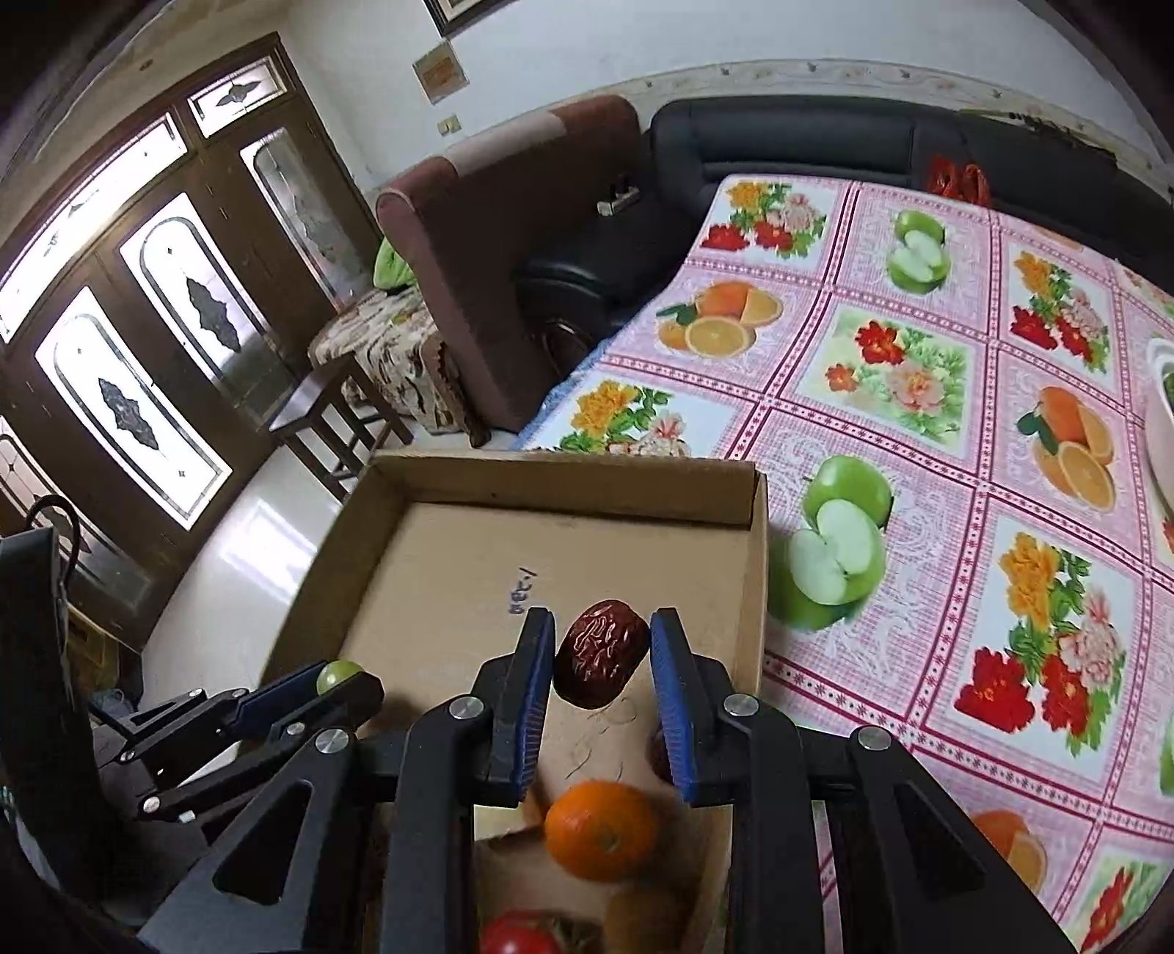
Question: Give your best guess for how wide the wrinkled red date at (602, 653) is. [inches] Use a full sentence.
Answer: The wrinkled red date at (602, 653) has a width of 0.9 in.

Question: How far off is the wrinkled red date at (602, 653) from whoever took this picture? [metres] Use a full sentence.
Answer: Seen from the camera, the wrinkled red date at (602, 653) lies at a depth of 0.116 m.

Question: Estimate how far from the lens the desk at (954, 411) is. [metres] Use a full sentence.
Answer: The distance between the lens and the desk at (954, 411) is 0.184 m.

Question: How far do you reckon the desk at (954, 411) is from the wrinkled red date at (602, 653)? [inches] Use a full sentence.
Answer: Measured in 3D, the distance from the desk at (954, 411) to the wrinkled red date at (602, 653) is 8.7 in.

